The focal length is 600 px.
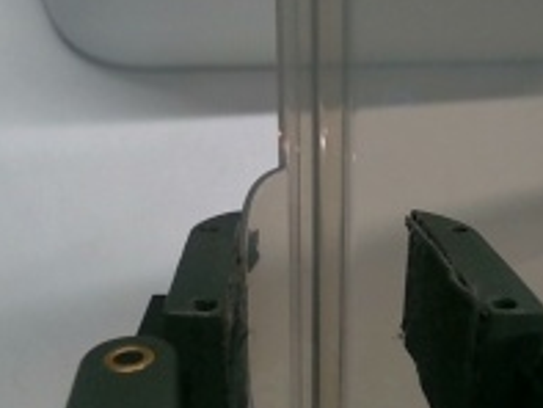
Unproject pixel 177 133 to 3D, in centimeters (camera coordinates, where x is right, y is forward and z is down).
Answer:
(-3.4, 21.7, -2.5)

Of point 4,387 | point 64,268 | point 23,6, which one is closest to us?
point 4,387

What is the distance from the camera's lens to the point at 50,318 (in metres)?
0.160

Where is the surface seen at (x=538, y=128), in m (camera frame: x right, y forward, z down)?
(0.128, 0.288, -0.036)

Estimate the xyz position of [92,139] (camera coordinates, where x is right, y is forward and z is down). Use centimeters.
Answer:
(-6.1, 20.3, -2.2)

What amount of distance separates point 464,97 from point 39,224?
0.196 meters

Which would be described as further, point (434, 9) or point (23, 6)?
point (434, 9)

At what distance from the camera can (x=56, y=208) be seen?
182 mm

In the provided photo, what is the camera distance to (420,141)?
247 millimetres

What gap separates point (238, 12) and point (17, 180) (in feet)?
0.322

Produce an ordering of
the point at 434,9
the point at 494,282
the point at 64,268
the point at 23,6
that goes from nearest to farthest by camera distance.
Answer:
1. the point at 494,282
2. the point at 64,268
3. the point at 23,6
4. the point at 434,9

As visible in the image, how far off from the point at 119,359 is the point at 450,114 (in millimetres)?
226

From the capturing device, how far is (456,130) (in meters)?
0.261

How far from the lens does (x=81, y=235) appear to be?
0.178 metres

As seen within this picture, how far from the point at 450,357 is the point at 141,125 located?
158 mm

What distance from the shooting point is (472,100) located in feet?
0.917

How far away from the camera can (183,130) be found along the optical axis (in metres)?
0.219

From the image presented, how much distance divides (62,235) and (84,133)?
0.043m

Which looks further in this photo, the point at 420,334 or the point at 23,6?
the point at 23,6

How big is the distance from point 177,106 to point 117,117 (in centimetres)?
2.4

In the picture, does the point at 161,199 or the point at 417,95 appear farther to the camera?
the point at 417,95

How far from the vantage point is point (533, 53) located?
0.322m

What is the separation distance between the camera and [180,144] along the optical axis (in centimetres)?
21.5
